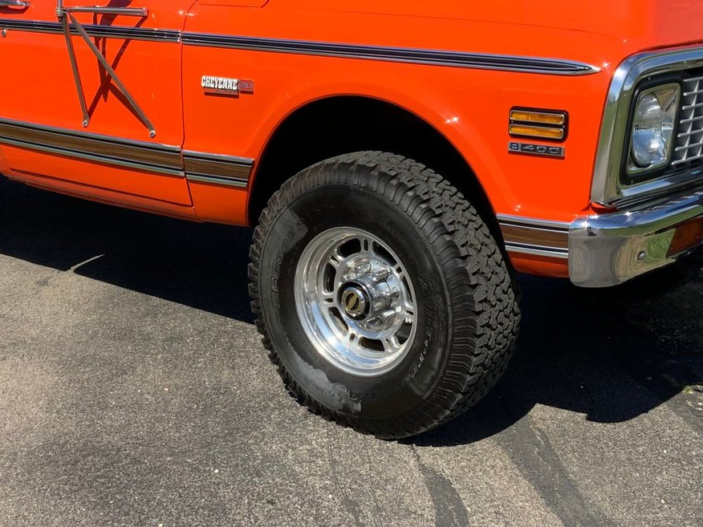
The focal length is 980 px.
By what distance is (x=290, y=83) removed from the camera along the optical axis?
339 cm

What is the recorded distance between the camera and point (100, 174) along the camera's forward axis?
4.12 meters

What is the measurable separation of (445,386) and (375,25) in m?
1.19

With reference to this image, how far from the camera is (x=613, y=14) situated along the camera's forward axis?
285 centimetres

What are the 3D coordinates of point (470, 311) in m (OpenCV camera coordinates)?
(0.37, 0.15, 3.12)

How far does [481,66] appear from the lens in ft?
9.71

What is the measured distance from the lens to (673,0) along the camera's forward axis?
2.97m

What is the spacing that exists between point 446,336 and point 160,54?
5.12 feet

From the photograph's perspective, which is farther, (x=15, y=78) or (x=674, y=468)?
(x=15, y=78)

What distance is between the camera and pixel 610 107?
9.11 ft

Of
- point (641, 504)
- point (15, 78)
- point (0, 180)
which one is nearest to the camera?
point (641, 504)

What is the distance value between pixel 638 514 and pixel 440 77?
1464mm

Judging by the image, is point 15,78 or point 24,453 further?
point 15,78

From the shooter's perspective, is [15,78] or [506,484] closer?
[506,484]

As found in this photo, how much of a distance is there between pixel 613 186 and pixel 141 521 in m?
1.71

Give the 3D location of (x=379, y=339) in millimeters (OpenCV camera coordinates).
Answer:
(95, 266, 3497)

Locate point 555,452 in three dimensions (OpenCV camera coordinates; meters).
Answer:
(0.70, 0.64, 3.47)

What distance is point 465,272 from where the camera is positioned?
311 cm

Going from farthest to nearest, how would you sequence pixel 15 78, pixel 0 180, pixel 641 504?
pixel 0 180
pixel 15 78
pixel 641 504

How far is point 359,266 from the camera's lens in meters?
3.46

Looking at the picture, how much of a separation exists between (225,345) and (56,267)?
4.98 feet

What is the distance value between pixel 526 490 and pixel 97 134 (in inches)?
86.3

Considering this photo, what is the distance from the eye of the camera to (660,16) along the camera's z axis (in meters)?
2.90
